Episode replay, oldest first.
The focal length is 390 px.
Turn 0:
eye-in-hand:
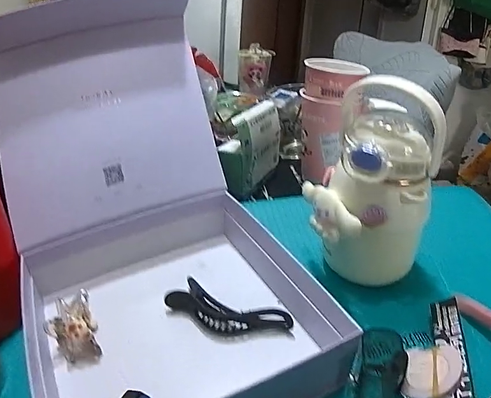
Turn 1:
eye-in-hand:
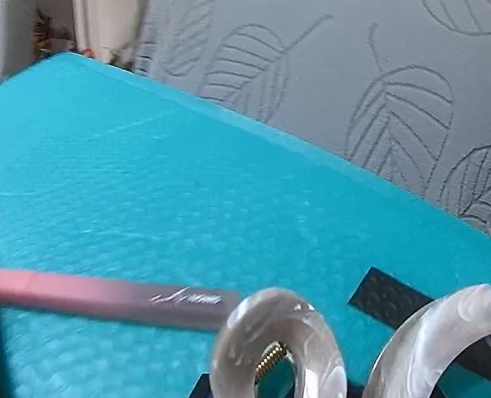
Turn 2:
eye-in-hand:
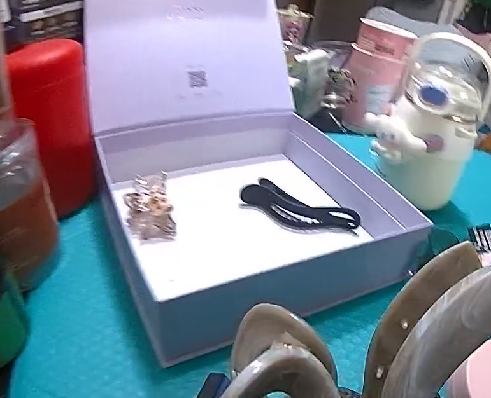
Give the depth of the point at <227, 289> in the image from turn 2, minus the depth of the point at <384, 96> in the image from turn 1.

-6.4 cm

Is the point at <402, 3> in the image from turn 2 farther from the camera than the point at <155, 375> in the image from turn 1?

yes

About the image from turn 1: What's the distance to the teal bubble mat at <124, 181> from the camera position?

around 21.6 cm

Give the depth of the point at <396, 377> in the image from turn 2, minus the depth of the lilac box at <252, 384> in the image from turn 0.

-12.2 cm

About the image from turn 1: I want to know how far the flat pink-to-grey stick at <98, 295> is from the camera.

around 14.6 cm

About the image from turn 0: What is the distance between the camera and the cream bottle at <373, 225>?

around 30.8 cm

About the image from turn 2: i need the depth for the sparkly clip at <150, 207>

around 30.9 cm

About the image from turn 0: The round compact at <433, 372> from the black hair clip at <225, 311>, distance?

around 17.2 cm

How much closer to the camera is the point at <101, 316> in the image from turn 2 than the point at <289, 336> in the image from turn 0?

5.3 cm

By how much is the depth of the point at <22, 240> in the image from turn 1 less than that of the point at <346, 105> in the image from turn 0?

14.4 cm

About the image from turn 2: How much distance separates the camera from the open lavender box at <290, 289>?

around 24.0 cm

